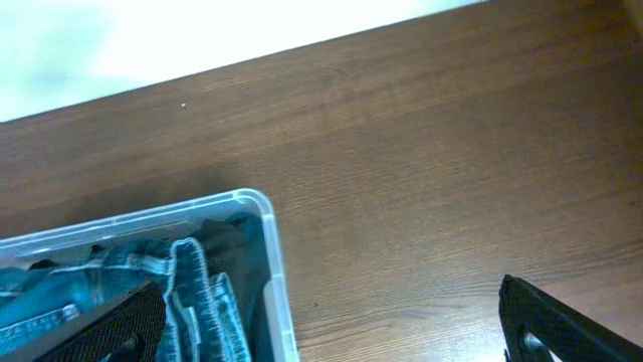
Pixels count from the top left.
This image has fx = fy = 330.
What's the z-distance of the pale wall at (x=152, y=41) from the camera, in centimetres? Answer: The depth is 42.8 centimetres.
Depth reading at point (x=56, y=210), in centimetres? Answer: About 46.3 centimetres from the camera.
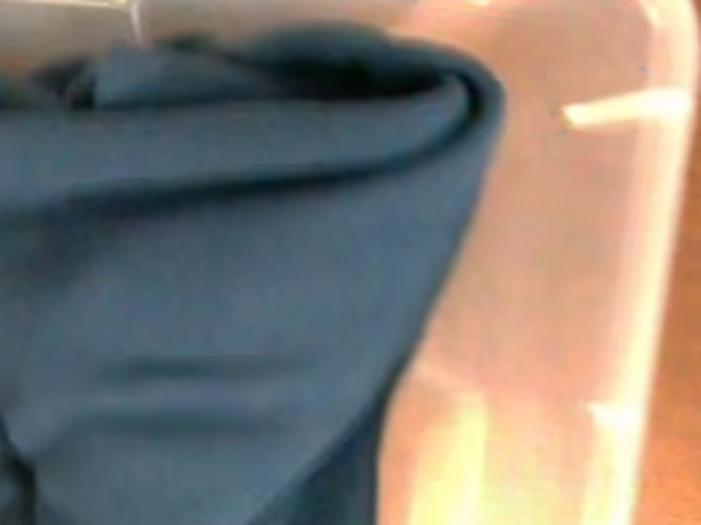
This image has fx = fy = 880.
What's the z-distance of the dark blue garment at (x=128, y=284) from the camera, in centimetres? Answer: The depth is 20.0 centimetres.
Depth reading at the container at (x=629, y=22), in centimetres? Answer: About 17.9 centimetres from the camera.
